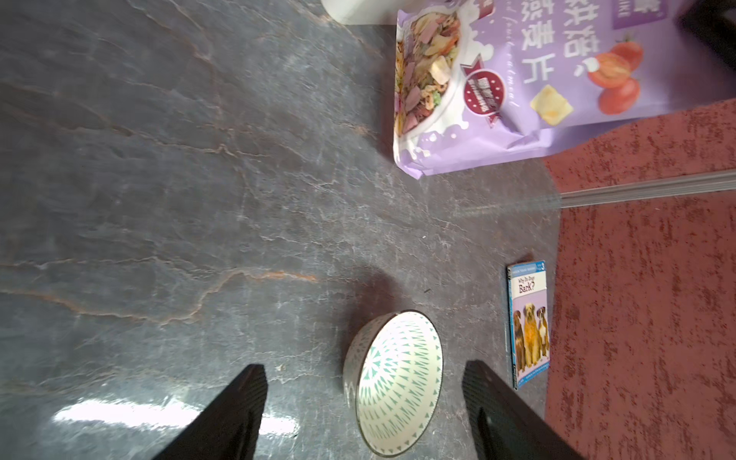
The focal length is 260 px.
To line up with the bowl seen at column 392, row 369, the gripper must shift right.
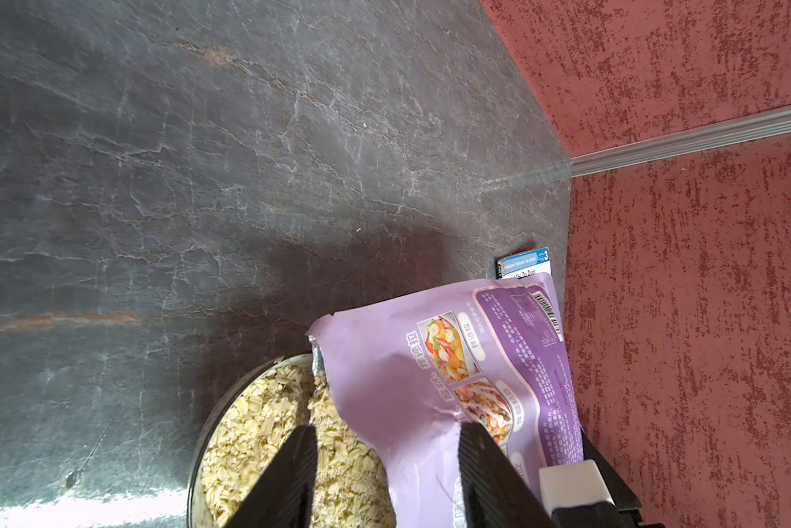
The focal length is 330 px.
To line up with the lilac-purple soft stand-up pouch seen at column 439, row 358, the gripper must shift right.
